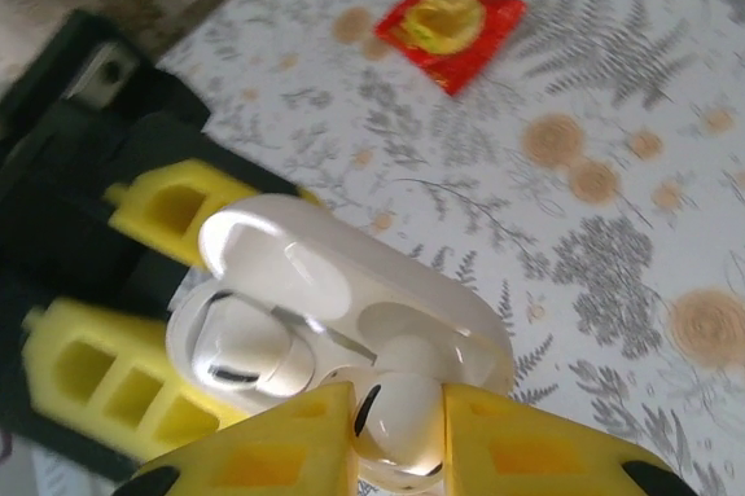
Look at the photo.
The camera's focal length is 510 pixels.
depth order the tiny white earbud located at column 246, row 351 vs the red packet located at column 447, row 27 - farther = red packet
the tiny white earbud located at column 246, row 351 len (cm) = 2
